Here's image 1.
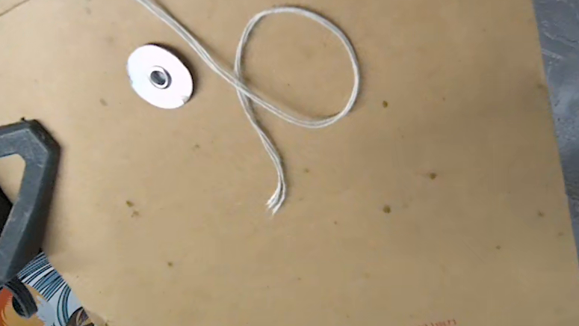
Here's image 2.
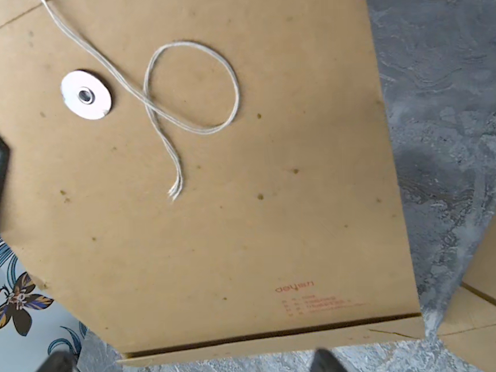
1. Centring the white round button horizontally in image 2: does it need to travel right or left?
Right.
